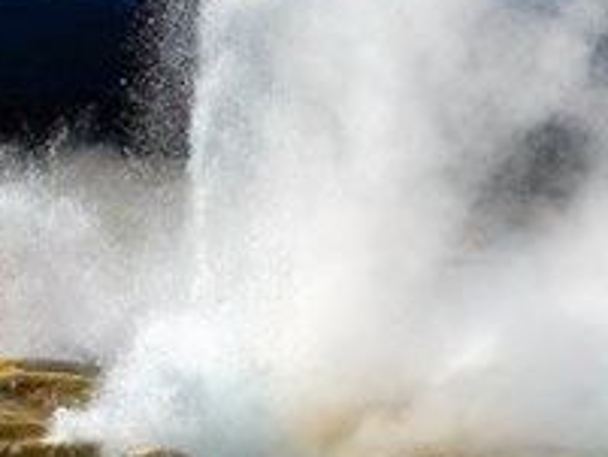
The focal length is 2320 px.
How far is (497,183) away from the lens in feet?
119

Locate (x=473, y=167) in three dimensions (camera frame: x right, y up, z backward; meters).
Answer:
(1.56, 0.56, -21.29)

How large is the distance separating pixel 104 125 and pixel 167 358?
62.3m

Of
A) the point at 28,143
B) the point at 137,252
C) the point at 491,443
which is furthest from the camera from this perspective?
the point at 28,143

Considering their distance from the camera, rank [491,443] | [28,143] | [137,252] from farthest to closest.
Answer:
[28,143] → [137,252] → [491,443]

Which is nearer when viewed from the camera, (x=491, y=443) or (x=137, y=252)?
(x=491, y=443)

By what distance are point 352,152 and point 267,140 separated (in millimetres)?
843

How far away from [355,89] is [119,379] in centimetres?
338

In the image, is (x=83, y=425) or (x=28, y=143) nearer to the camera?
(x=83, y=425)

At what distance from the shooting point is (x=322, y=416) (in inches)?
624

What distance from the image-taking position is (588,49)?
70.4ft

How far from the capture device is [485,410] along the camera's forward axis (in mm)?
15574

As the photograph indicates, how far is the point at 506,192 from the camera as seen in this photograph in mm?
39856

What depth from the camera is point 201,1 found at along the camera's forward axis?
17580 millimetres

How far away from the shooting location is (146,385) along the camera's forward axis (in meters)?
15.4

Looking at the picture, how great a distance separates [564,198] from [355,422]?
23.5 metres

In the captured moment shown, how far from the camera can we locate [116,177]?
5256 centimetres

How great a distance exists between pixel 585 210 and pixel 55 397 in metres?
9.46

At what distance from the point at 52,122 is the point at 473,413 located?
59.2 m

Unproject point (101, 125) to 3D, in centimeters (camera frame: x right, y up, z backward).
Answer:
(-674, 343, -7750)

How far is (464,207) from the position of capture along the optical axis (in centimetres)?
2112

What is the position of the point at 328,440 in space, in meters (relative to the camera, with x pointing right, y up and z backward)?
(0.16, -1.41, -15.47)

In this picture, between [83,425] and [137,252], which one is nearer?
[83,425]
